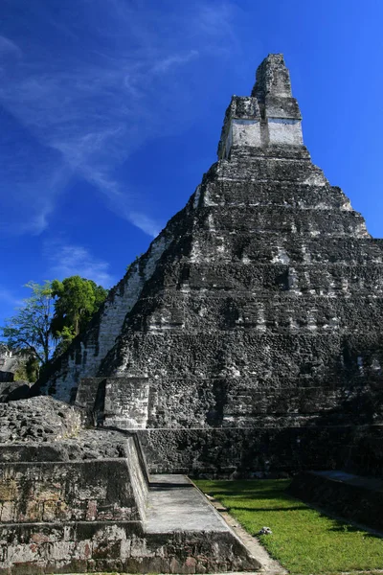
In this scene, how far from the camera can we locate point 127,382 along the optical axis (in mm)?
12055

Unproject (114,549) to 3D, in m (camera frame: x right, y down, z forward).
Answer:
(-0.62, 2.10, 3.97)

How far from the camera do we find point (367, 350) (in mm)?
13562

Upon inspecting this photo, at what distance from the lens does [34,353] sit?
109ft

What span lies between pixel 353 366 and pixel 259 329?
8.98 feet

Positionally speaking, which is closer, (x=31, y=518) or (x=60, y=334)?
(x=31, y=518)

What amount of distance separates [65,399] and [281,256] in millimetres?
9023

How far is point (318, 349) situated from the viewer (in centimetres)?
1374

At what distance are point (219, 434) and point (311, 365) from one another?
13.0 ft

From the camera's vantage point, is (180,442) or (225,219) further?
(225,219)

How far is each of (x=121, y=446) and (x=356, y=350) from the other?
9960 millimetres

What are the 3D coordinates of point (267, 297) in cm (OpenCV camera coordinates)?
(229, 30, 1490)

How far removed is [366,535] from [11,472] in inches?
144

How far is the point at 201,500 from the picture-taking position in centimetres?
618

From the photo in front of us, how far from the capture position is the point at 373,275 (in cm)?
1609

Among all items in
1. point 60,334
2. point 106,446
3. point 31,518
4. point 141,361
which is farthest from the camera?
point 60,334

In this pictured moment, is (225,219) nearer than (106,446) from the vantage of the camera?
No

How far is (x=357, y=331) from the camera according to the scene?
14.6 m

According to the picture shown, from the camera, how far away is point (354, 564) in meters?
4.23

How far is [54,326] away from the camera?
3284 cm

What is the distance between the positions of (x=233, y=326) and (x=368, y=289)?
4789 millimetres

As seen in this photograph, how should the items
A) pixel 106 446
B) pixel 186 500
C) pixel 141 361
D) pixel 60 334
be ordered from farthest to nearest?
pixel 60 334 > pixel 141 361 > pixel 186 500 > pixel 106 446

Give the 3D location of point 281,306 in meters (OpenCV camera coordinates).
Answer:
(2.67, 0.56, 14.73)
